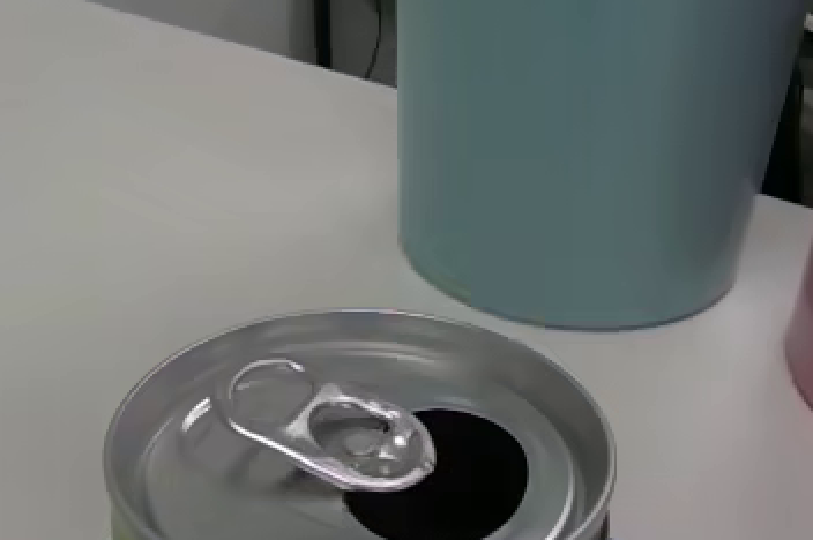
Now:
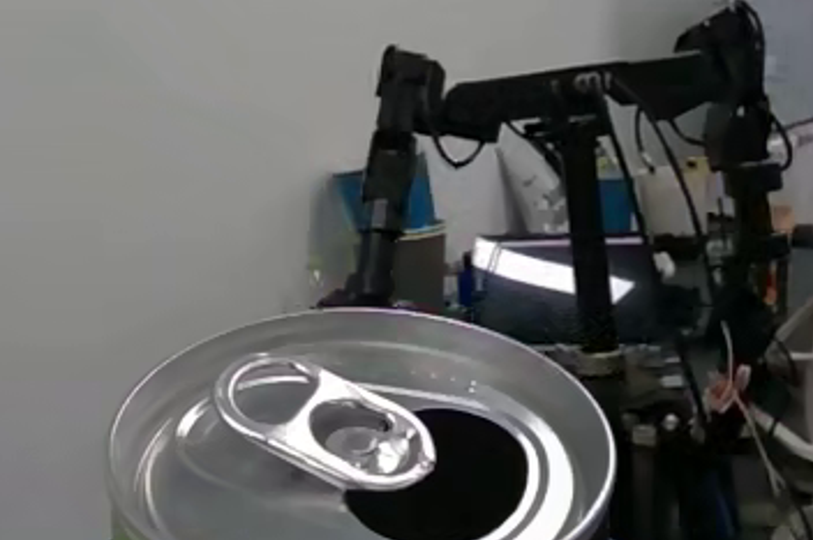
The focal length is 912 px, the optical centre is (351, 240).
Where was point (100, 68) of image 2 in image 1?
out of view
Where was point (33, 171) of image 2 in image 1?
out of view
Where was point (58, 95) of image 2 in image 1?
out of view
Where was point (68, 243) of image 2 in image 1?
out of view
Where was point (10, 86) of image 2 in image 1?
out of view
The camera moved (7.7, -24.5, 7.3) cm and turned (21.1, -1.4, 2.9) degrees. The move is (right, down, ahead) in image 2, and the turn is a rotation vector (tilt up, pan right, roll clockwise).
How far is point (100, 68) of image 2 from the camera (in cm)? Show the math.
Same point in image 1: out of view, so can't triangulate
Depth: about 151.3 cm
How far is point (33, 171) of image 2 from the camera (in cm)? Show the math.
Same point in image 1: out of view, so can't triangulate
Depth: about 142.7 cm
